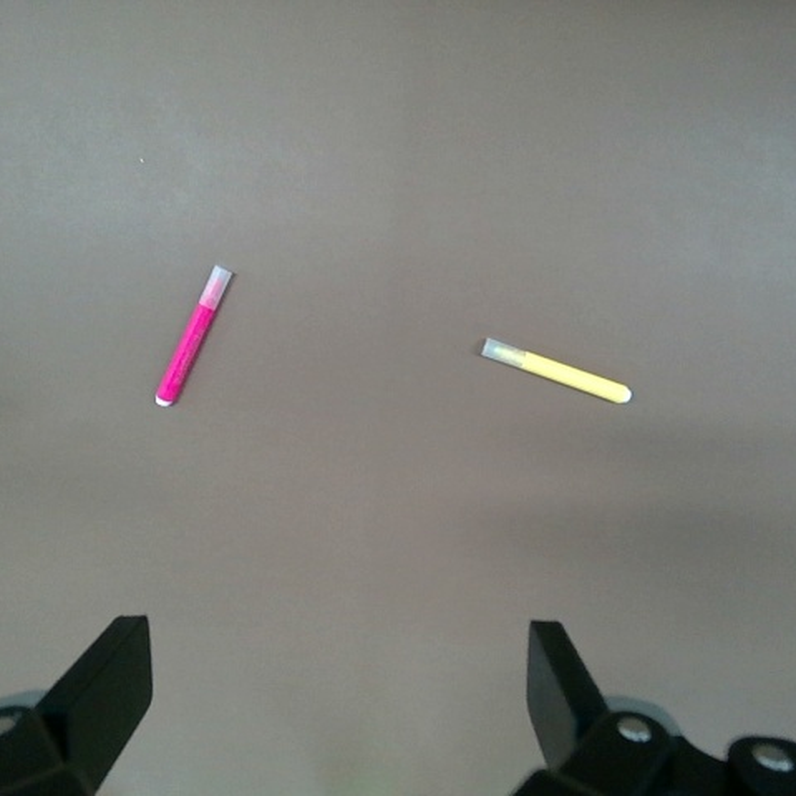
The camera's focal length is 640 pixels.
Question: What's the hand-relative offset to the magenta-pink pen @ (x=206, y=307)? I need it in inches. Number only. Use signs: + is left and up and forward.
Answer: (5.6, 3.7, 15.9)

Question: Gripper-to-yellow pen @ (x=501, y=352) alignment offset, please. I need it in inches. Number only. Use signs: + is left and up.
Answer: (-4.4, 2.2)

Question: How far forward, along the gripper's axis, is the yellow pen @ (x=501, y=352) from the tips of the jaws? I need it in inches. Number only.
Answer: 15.7

